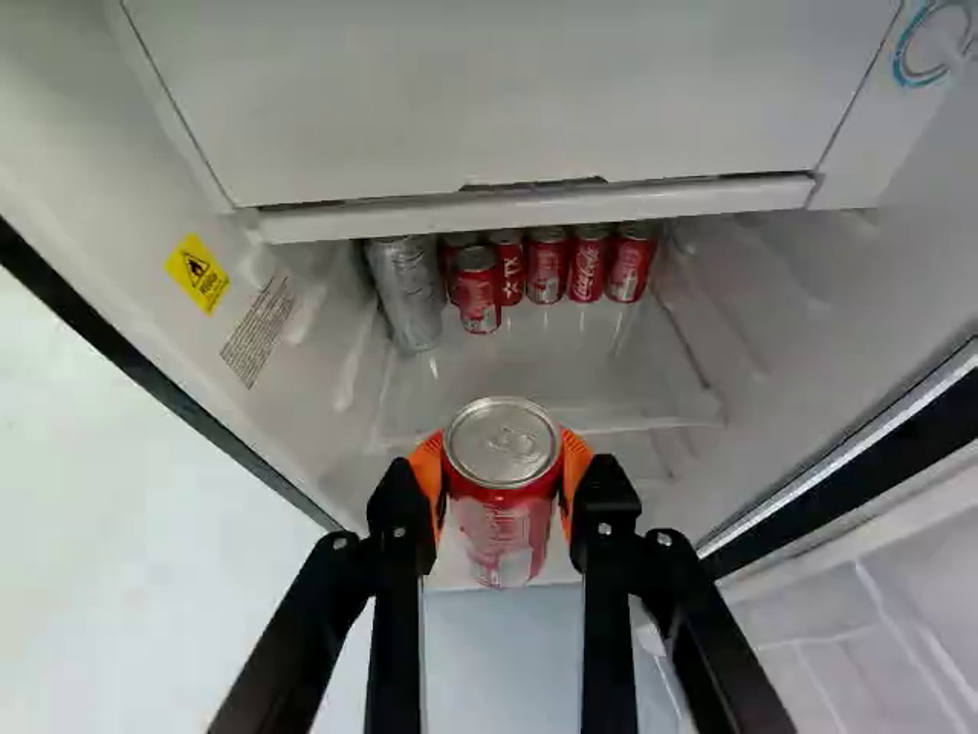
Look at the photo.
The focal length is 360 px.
The span of the red drink can seen at (477,263) along its longest direction is 106 mm.
The red drink can seen at (477,263) is approximately 54 mm in width.
The photo places the silver can seen at (402,260) at a depth of 377 mm.
